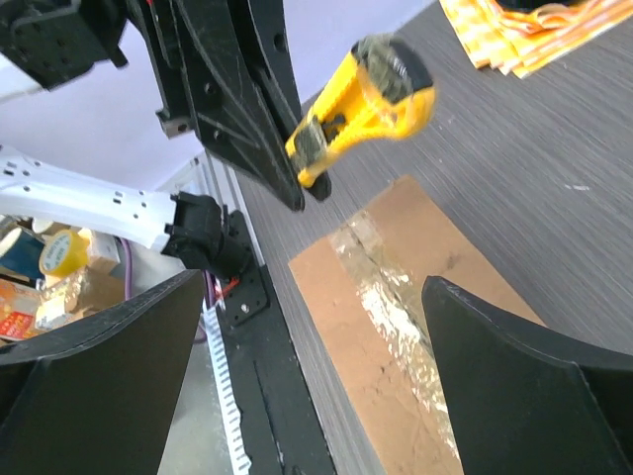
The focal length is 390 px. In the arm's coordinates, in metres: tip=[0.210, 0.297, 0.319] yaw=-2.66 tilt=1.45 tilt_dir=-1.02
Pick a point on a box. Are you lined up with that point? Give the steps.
Box: at (359, 277)
Going straight down, the gripper lands at: (463, 402)
Offset right in the image ≈ -0.059 m
Offset up in the image ≈ 0.102 m
Image right, in the arm's axes = (cos(yaw), sin(yaw)) = (cos(-2.66), sin(-2.66)) = (-0.886, -0.463)
Image up, in the arm's axes = (-sin(yaw), cos(yaw)) = (0.463, -0.886)
Move = offset right × image right + offset up × image up = -0.059 × (-0.886, -0.463) + 0.102 × (0.463, -0.886) = (0.100, -0.063) m
Goal = tip + move = (0.210, 0.297) + (0.100, -0.063) = (0.310, 0.234) m
Distance to move = √(0.100² + (-0.063)²) = 0.118 m
Lined up (within 0.02 m)? 0.118 ≥ 0.02, so no
